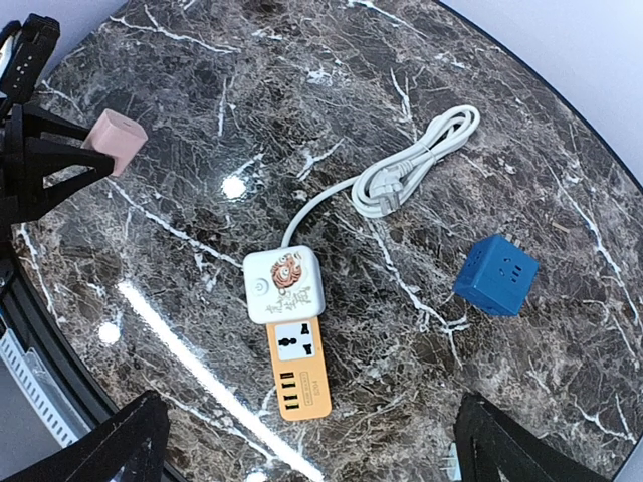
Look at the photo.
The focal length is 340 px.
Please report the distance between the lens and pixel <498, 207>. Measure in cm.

36.0 cm

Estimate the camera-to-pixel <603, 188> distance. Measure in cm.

36.0 cm

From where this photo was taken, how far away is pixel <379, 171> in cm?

34.1 cm

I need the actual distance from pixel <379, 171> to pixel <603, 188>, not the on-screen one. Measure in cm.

34.1 cm

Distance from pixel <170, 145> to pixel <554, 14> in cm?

53.6 cm

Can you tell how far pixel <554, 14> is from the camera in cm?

31.1 cm

